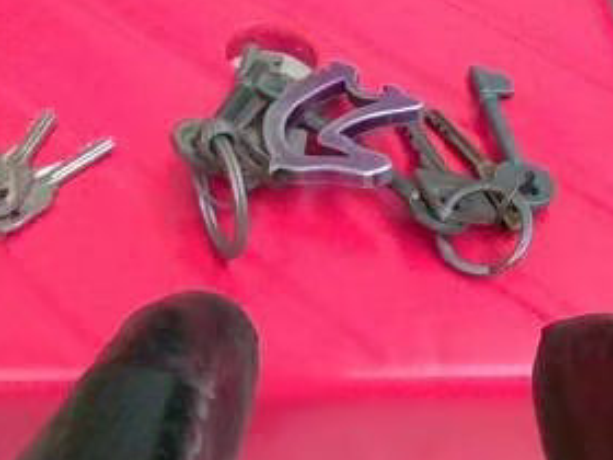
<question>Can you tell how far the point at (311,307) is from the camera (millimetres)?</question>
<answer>Approximately 242 millimetres</answer>
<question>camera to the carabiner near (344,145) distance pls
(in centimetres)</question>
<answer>Approximately 26.1 centimetres</answer>
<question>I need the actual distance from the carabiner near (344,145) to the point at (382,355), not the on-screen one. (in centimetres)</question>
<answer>Approximately 6.5 centimetres</answer>
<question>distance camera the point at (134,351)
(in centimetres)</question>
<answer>Approximately 7.6 centimetres</answer>
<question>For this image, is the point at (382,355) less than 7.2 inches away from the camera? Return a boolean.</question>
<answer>False</answer>
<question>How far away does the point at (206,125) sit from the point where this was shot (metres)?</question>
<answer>Approximately 0.256 metres</answer>
